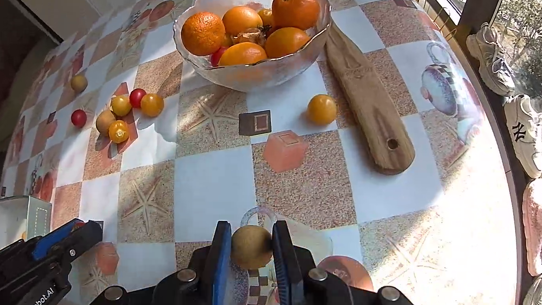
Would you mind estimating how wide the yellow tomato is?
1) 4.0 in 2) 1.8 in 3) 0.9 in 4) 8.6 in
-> 3
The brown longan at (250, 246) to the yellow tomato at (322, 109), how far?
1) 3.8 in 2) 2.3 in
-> 1
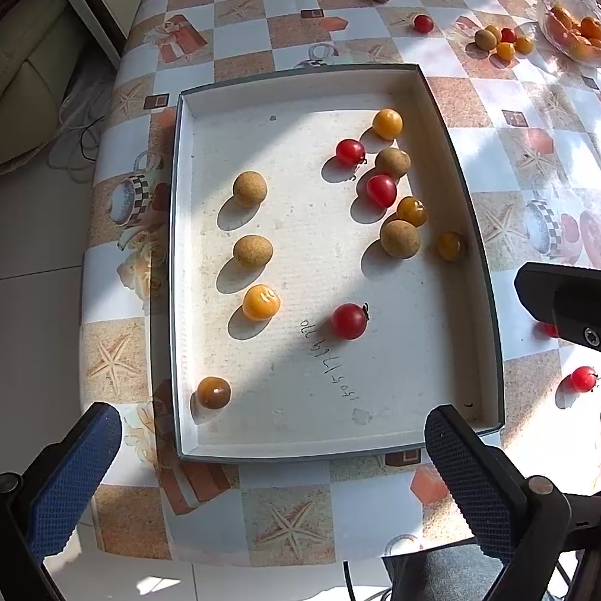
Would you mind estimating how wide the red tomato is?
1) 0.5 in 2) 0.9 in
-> 2
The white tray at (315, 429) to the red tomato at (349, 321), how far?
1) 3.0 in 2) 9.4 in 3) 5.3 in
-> 1
